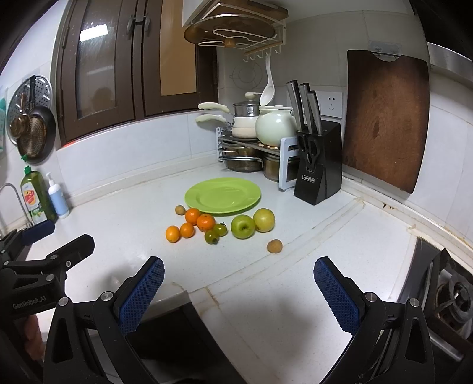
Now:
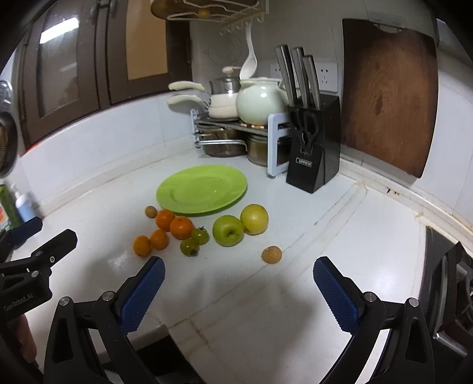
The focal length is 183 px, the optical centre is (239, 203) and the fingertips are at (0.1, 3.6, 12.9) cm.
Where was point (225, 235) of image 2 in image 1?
[239, 229]
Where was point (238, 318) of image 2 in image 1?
[243, 289]
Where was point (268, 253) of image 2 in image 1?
[271, 244]
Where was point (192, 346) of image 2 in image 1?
[206, 307]
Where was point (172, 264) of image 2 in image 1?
[196, 250]
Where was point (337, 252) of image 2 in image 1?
[329, 251]
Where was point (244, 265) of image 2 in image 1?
[252, 253]
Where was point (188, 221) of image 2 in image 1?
[211, 218]
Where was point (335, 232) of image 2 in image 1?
[329, 234]
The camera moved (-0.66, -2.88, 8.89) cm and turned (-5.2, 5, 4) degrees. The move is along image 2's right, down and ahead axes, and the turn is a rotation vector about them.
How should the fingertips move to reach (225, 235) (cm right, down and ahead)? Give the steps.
In image 1: (239, 229)
Lens distortion: small
Corrected for the turn = (239, 229) rotated by (5.2, -5, -4) degrees = (224, 213)
Shift in y = 213 − 235 = -22 px
Pixels from centre = 213 − 203 = 10 px
Depth = (focal length × move down − pixels from centre × move ahead) / shift = (183 × (-2.88) − 10 × 8.89) / (-22) = (-527.04 − 88.9) / (-22) = -615.94 / (-22) = 28.0 cm
Right of the camera = (x − centre x) × depth / focal length = (225 − 239) × 28.0 / 183 = -2.1 cm
Down from the camera = (y − centre y) × depth / focal length = (235 − 203) × 28.0 / 183 = 4.9 cm
From the fingertips = (right, down, depth) − fingertips = (-2.1, 4.9, 28.0) − (0.1, 3.6, 12.9) = (-2.2, 1.3, 15.1) cm
Is that point where the fingertips would close? no
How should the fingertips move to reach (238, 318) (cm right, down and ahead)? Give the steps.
In image 1: (243, 289)
Lens distortion: too large to triangulate
Depth by eye ≈ 19.3 cm
Right of the camera ≈ -0.2 cm
Down from the camera ≈ 14.3 cm
From the fingertips = (right, down, depth) − fingertips = (-0.2, 14.3, 19.3) − (0.1, 3.6, 12.9) = (-0.3, 10.7, 6.4) cm
Is that point where the fingertips would close? no
